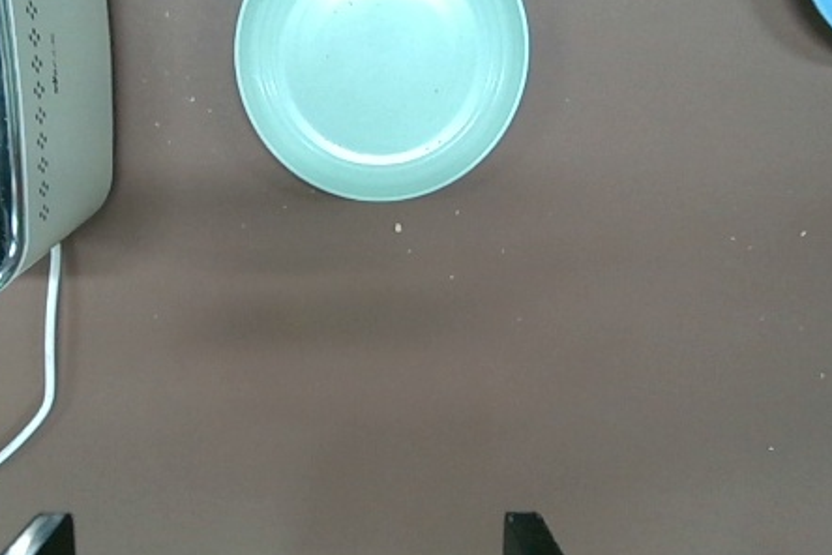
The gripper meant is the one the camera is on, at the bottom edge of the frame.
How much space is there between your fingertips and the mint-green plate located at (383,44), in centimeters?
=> I estimate 40.1 cm.
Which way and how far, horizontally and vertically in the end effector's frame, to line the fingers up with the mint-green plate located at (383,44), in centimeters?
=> You'd move 4.1 cm right and 17.7 cm up.
